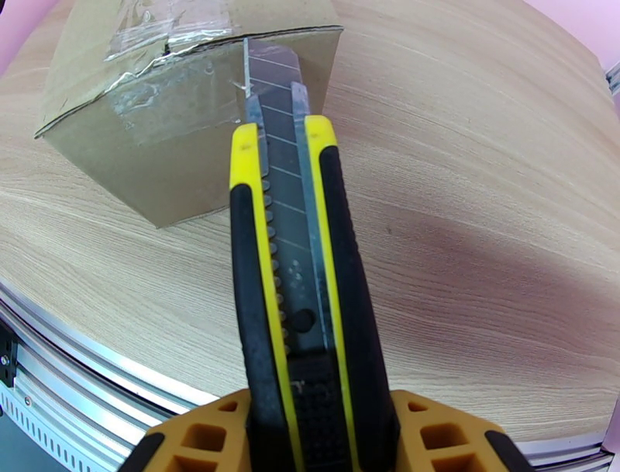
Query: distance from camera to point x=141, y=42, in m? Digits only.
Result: 0.093
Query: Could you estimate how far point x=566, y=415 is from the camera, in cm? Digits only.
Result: 23.6
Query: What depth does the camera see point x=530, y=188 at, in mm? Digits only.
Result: 279
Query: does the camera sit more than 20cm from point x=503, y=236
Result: Yes.
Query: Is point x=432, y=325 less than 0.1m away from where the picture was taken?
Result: No.
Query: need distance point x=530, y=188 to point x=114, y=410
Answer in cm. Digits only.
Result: 45.5
